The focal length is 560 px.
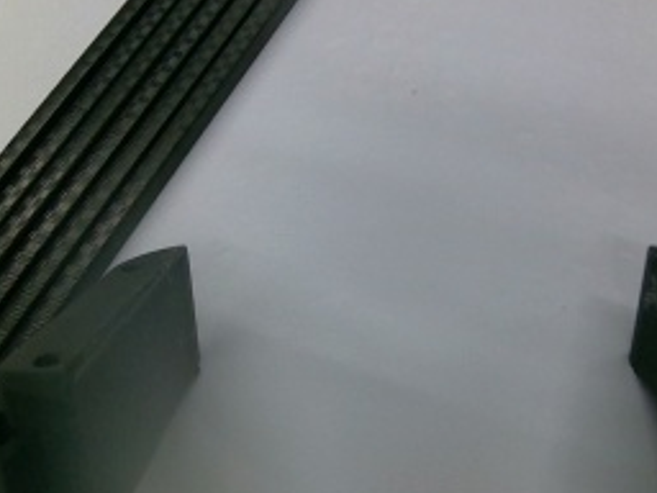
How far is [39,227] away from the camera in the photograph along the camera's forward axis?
115 millimetres

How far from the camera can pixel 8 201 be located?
118mm

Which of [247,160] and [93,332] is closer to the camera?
[93,332]

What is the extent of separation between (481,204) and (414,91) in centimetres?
3.4

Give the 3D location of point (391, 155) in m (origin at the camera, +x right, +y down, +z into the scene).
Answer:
(0.014, -0.020, 0.122)

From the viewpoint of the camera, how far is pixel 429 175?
0.12 meters

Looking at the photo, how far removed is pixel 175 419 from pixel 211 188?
4.8 centimetres

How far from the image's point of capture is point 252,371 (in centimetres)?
10.2

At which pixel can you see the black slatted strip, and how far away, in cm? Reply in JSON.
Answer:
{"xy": [65, 181], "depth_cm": 12.0}

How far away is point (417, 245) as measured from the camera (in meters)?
0.11

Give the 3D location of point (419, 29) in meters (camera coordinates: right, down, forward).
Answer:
(0.023, -0.055, 0.140)

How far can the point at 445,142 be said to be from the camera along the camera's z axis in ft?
0.40

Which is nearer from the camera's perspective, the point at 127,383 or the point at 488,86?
the point at 127,383

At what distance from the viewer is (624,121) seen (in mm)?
123

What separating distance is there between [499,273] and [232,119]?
69 mm

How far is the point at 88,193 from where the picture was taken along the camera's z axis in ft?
0.39

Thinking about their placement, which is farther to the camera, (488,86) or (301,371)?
(488,86)

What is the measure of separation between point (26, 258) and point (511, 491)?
0.10m
